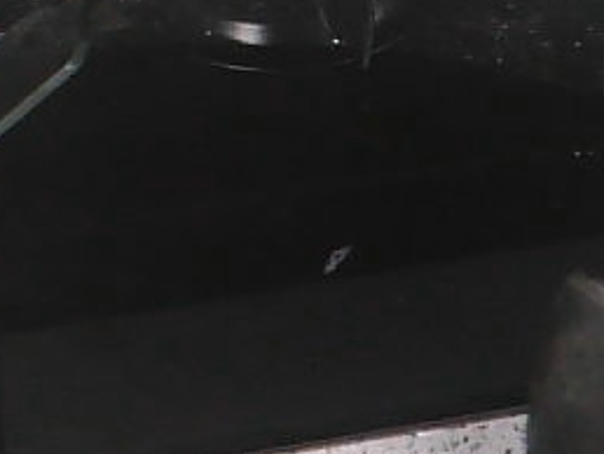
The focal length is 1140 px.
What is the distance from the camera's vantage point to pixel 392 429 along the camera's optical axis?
0.29m

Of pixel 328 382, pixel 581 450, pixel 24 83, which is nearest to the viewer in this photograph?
pixel 581 450

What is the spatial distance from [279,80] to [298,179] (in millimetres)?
32

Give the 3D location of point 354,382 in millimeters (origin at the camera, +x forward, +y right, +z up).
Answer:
(289, 13, -38)

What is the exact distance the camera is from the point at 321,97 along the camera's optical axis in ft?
1.07

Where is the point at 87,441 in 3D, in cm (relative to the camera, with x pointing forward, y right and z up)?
(28.0, -5.2, -5.2)

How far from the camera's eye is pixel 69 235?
0.993 feet

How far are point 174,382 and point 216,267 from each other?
32mm

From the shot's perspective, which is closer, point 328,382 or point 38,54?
point 328,382

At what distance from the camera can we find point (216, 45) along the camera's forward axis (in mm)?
331

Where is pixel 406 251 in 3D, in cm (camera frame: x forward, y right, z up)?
(30.5, 2.7, -0.6)

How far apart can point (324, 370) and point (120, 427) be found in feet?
0.17

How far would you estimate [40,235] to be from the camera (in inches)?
11.90

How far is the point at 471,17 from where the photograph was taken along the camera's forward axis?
1.114ft

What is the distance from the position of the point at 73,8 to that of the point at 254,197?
0.272ft

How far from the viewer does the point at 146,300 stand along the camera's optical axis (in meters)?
0.30

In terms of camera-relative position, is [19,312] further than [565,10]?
No

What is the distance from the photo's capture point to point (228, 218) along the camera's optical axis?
307mm

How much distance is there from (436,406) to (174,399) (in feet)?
0.21

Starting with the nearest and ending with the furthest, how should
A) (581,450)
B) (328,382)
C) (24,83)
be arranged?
(581,450) → (328,382) → (24,83)

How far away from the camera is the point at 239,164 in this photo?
314 millimetres

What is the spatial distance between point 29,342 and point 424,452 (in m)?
0.10

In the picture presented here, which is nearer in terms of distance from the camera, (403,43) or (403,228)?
(403,228)
